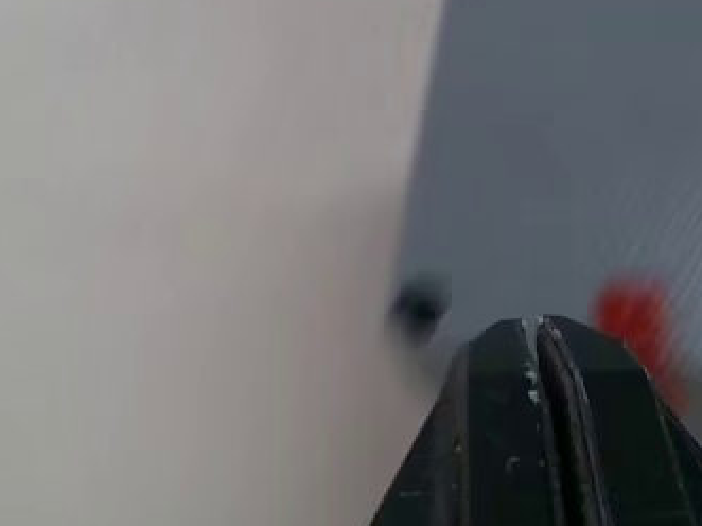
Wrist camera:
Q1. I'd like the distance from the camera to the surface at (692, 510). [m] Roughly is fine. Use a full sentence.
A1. The surface at (692, 510) has a depth from the camera of 0.06 metres.

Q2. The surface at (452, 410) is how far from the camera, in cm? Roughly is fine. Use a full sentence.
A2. The depth of the surface at (452, 410) is 7 centimetres.

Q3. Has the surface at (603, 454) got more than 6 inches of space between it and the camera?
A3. no

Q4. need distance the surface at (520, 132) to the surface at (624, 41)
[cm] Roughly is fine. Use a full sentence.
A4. The actual distance between the surface at (520, 132) and the surface at (624, 41) is close to 2 centimetres.

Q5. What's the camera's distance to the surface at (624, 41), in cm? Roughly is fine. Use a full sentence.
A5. The surface at (624, 41) is at a depth of 12 centimetres.

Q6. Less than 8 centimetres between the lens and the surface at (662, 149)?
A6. no

